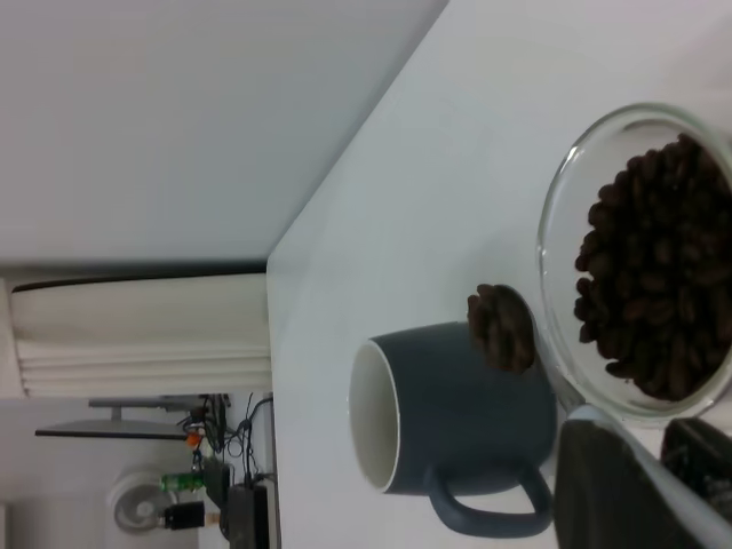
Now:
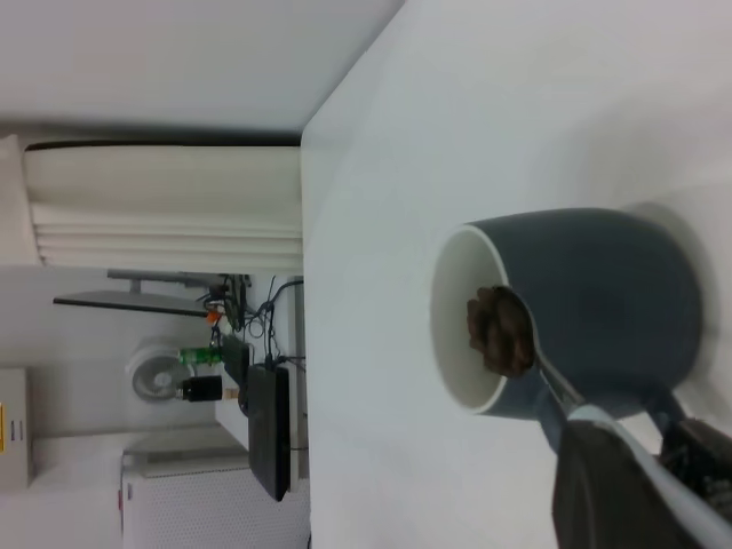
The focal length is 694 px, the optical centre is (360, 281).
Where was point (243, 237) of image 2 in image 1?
[215, 358]
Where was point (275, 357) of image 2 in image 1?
[253, 475]
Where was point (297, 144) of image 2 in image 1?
[264, 271]
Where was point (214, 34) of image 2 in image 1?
[181, 187]
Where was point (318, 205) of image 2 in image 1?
[282, 325]
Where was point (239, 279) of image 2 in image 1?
[219, 400]
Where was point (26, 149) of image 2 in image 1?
[14, 290]
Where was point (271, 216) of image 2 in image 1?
[241, 338]
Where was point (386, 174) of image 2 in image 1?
[334, 296]
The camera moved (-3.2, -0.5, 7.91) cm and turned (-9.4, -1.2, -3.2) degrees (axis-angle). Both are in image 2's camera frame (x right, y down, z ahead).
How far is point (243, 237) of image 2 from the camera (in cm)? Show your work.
Same point in image 1: (215, 358)
Lens distortion: small
Corrected for the turn = (215, 358) rotated by (9.4, 1.2, 3.2) degrees = (230, 236)
Disparity in x = 230 - 243 = -13 px
Pixels from centre = 230 - 360 = -130 px
Depth = (focal length * move right - pixels from centre * move ahead) / disparity = (694 * (-3.2) - (-130) * 7.91) / (-13) = (-2220.8 - (-1028.3)) / (-13) = -1192.5 / (-13) = 91.7 cm
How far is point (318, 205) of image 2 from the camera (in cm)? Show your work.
Same point in image 1: (282, 325)
Lens distortion: small
Corrected for the turn = (282, 325) rotated by (9.4, 1.2, 3.2) degrees = (297, 207)
Disparity in x = 297 - 318 = -21 px
Pixels from centre = 297 - 360 = -63 px
Depth = (focal length * move right - pixels from centre * move ahead) / disparity = (694 * (-3.2) - (-63) * 7.91) / (-21) = (-2220.8 - (-498.33)) / (-21) = -1722.47 / (-21) = 82.0 cm
